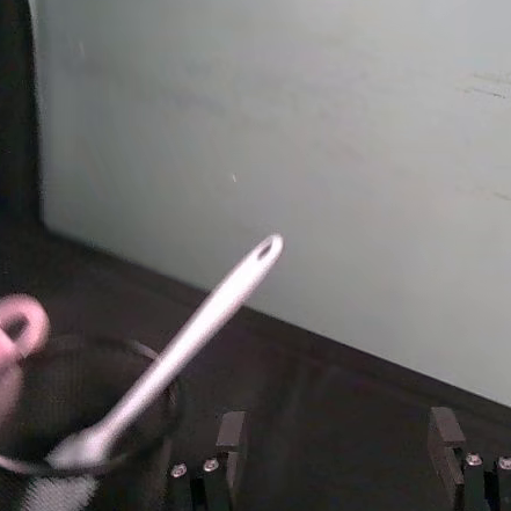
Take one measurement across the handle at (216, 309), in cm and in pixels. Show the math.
Real size: about 14.0 cm
Endpoints: (102, 440), (281, 236)
Apparent size = sqrt((281 - 102)^2 + (440 - 236)^2) = 271 px
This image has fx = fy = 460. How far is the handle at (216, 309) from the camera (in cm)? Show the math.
Depth = focal length * real size / apparent size = 460 * 14.0 / 271 = 23.8 cm
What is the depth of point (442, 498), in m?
0.347
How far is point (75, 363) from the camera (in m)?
0.246
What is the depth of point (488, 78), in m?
0.618
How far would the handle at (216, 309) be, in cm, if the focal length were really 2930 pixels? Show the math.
Depth = focal length * real size / apparent size = 2930 * 14.0 / 271 = 151.4 cm
